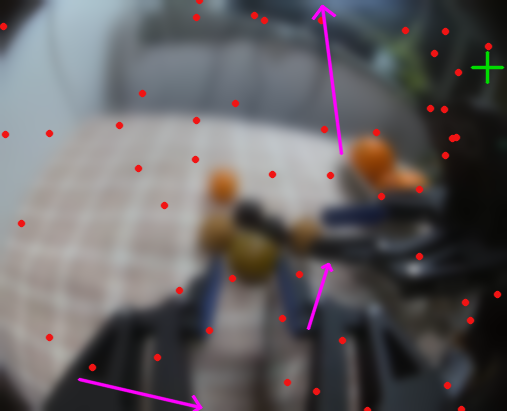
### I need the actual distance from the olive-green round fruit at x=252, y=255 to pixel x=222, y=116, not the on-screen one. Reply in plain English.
roughly 17.0 inches

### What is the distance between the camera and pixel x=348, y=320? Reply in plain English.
Approximately 2.5 inches.

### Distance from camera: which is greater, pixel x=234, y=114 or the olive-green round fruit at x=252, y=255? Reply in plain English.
Pixel x=234, y=114 is further.

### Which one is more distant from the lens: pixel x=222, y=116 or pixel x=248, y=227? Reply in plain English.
I'd go with pixel x=222, y=116.

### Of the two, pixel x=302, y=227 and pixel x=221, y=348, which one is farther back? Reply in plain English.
Pixel x=302, y=227.

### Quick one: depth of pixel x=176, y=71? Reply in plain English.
I'd say 13.2 inches.

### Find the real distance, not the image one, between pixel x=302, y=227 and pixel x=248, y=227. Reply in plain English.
They're about 1.6 inches apart.

